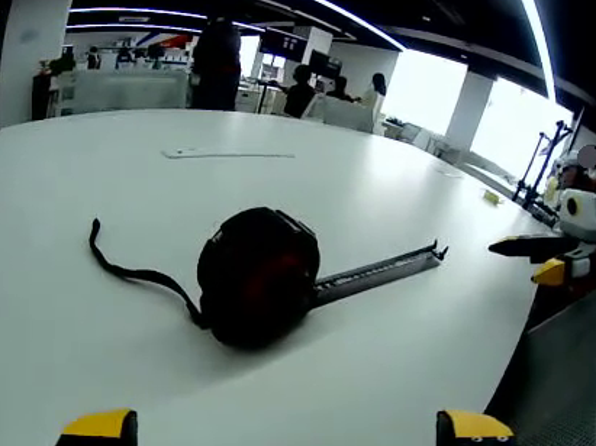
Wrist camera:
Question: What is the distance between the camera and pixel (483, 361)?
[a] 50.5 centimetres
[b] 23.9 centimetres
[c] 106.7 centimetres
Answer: [b] 23.9 centimetres

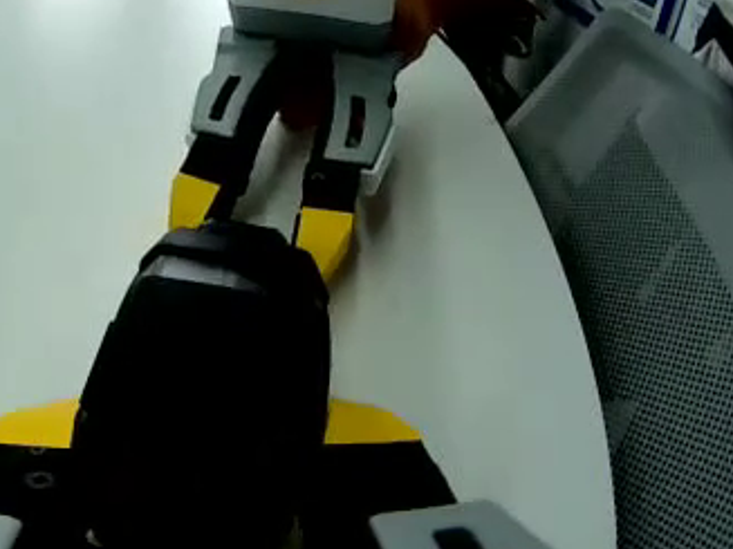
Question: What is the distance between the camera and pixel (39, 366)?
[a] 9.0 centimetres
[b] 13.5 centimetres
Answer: [b] 13.5 centimetres

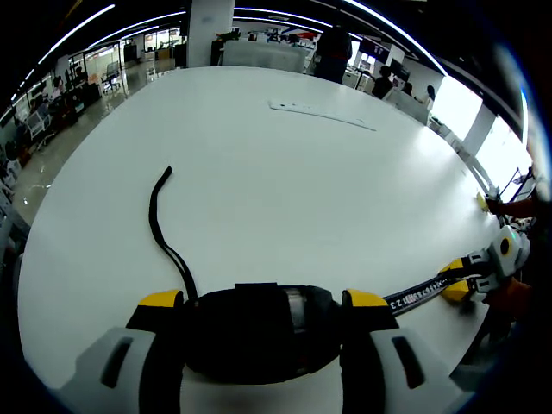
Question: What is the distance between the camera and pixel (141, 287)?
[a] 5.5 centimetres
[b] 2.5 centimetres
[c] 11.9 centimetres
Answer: [c] 11.9 centimetres

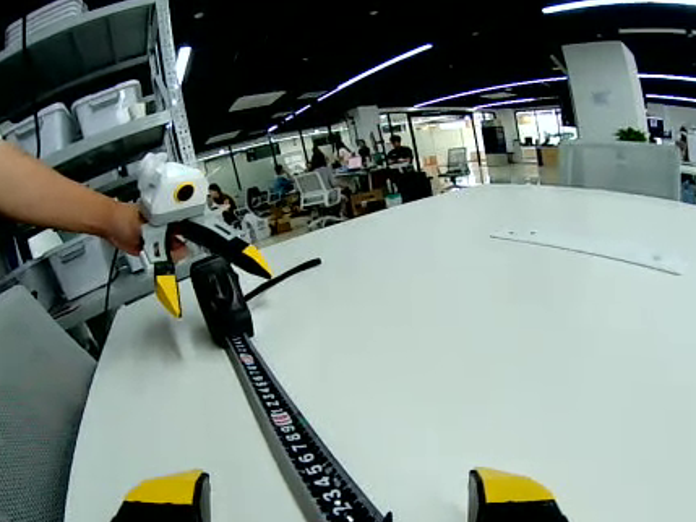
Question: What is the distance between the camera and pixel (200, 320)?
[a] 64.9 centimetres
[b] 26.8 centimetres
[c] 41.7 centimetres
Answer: [c] 41.7 centimetres

